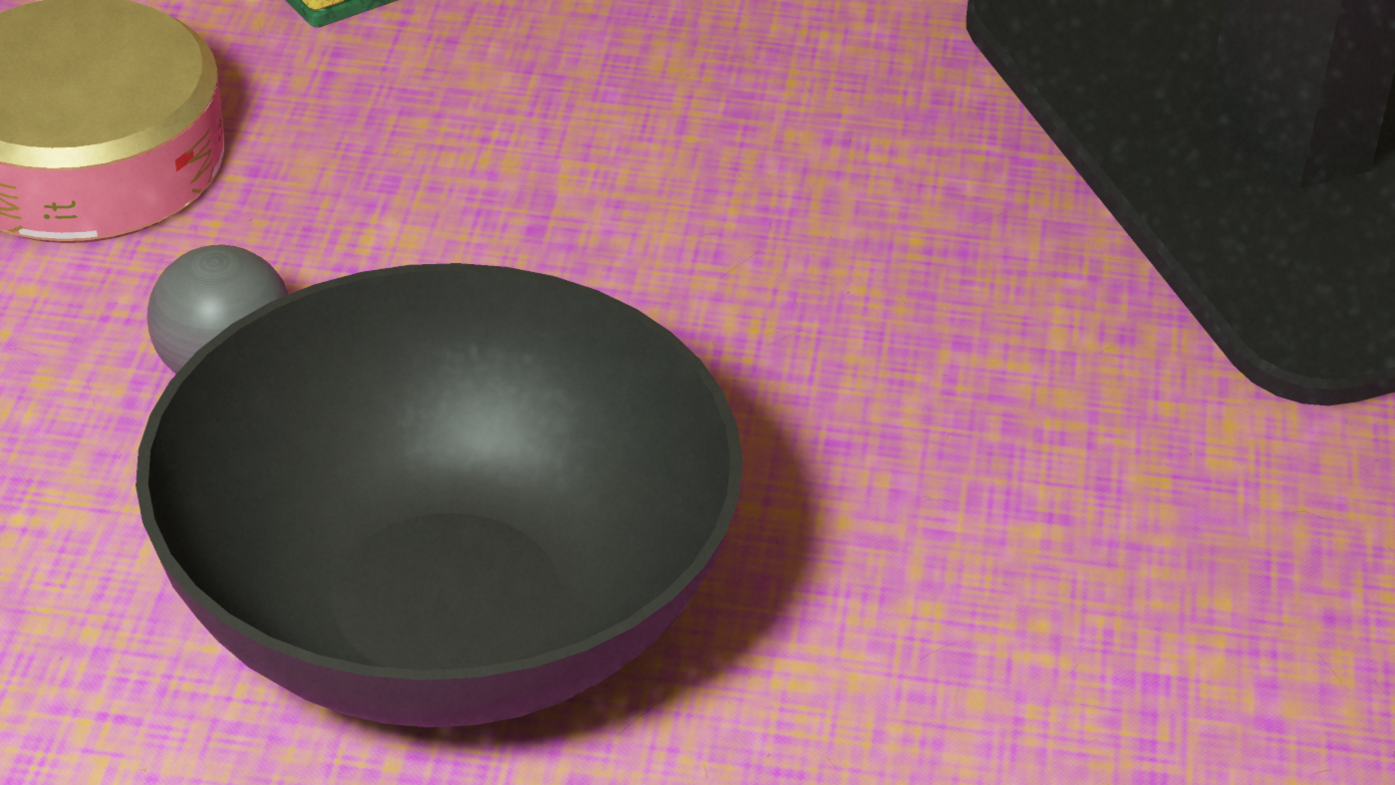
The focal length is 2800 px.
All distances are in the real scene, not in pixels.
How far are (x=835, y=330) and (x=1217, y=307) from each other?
110 millimetres

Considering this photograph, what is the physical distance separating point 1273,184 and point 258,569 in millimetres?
335

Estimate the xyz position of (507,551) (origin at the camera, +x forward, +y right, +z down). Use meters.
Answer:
(0.732, -0.050, 0.042)

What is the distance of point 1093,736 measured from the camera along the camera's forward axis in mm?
697

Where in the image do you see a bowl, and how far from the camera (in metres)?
(439,489), 0.747 metres

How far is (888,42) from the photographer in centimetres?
91.7

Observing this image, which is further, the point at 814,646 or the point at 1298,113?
the point at 1298,113

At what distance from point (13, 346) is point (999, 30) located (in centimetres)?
32.9

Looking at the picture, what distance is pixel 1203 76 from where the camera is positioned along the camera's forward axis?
891mm

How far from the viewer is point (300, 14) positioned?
914 millimetres

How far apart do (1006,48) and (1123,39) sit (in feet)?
0.128

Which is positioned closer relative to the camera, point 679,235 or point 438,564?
point 438,564

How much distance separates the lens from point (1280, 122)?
85.1cm

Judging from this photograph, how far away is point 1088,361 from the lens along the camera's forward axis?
0.802m

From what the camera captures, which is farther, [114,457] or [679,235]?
[679,235]

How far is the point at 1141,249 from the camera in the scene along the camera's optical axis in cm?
83.7

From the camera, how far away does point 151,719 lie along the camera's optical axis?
0.691 m

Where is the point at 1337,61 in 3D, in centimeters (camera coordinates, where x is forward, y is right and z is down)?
(82.0, 18.7, -9.7)
